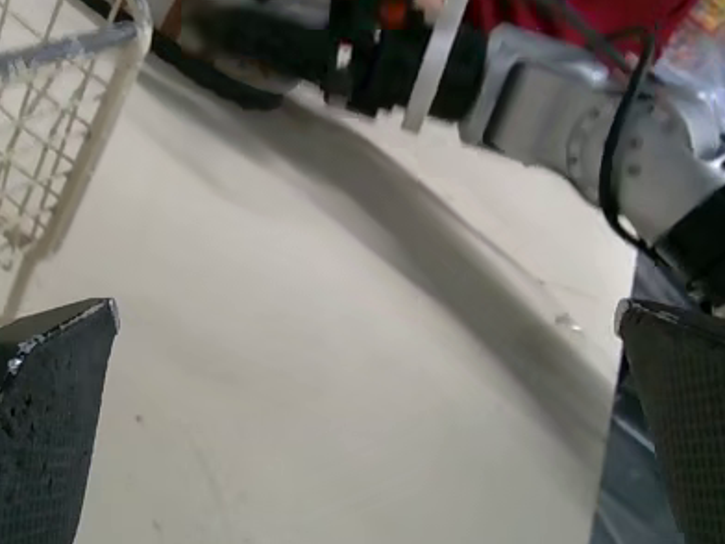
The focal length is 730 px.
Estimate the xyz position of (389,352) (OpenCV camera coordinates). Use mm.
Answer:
(10, 33, 293)

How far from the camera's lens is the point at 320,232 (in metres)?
0.33

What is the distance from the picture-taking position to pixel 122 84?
0.510ft

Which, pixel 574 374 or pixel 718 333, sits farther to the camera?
pixel 574 374

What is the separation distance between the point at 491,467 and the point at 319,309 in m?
0.09

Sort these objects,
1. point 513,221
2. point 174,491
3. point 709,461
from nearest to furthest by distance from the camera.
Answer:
point 709,461, point 174,491, point 513,221

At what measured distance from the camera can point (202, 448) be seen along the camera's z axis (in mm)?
211

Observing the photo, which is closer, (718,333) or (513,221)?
(718,333)

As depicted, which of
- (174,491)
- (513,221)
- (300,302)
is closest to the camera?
(174,491)

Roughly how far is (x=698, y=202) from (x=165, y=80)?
0.24 metres

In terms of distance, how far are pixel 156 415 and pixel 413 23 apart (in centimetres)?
21.2

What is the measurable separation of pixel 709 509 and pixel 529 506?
7.97 inches

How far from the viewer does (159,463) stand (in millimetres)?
199

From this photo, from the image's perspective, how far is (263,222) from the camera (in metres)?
0.30

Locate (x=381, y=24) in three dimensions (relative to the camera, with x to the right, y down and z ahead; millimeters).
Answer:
(8, -111, 326)

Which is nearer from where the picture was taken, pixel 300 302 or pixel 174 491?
pixel 174 491

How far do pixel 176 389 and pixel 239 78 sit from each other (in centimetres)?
17.7

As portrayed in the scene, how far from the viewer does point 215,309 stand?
0.832 ft

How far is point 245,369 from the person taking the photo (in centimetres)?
24.2

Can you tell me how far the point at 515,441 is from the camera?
0.979 feet

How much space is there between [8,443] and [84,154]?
11.3 cm

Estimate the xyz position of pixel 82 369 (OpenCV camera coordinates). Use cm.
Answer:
(-3.4, 1.2, 8.6)

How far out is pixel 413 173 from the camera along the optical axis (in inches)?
16.38
